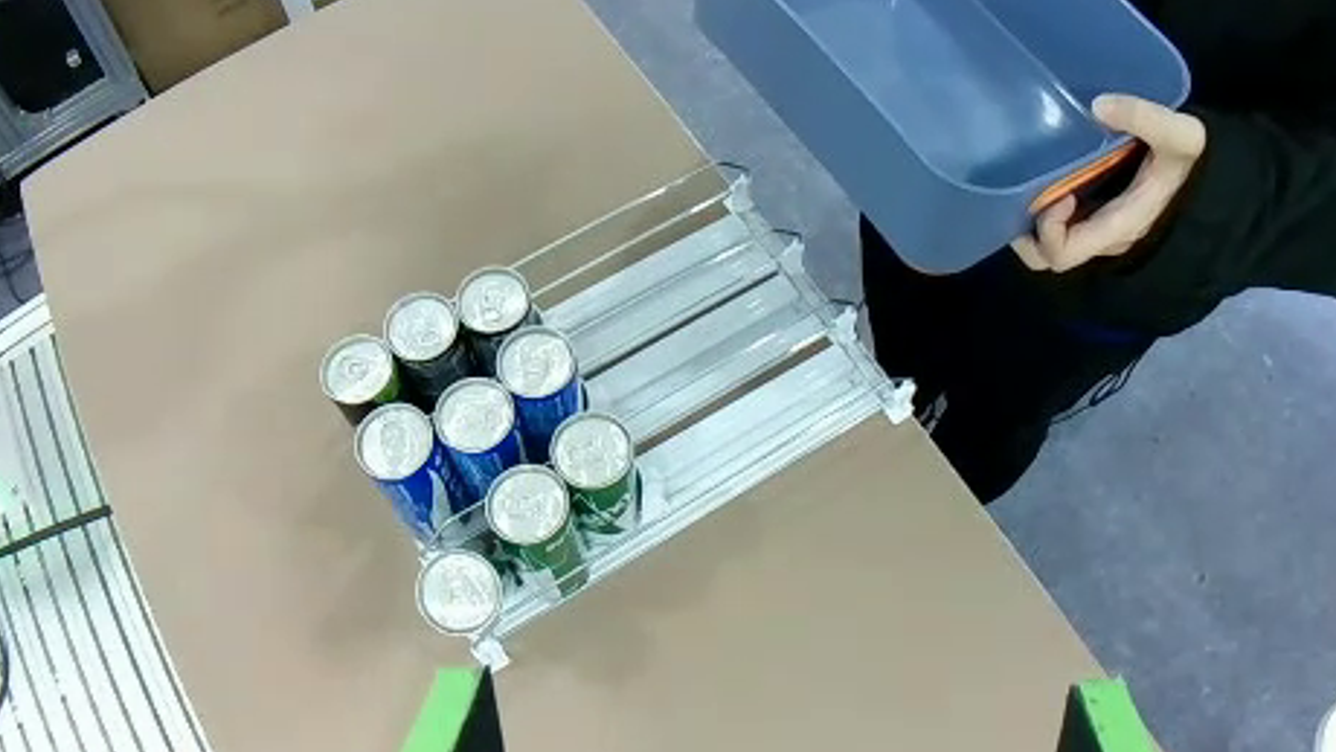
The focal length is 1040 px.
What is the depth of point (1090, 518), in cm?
176.9
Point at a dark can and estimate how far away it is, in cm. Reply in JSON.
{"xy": [361, 381], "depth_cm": 66.3}
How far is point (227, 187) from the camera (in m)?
0.864
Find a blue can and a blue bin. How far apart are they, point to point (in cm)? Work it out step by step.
Blue can: pixel (477, 425), depth ~ 64.0 cm
Blue bin: pixel (927, 36), depth ~ 65.6 cm
Offset across the image ~ 38.7 cm
Depth offset = 65.6 - 64.0 = 1.6 cm
Distance = sqrt(offset across the image**2 + depth offset**2) = sqrt(38.7**2 + 1.6**2) = 38.7 cm
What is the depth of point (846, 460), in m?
0.797
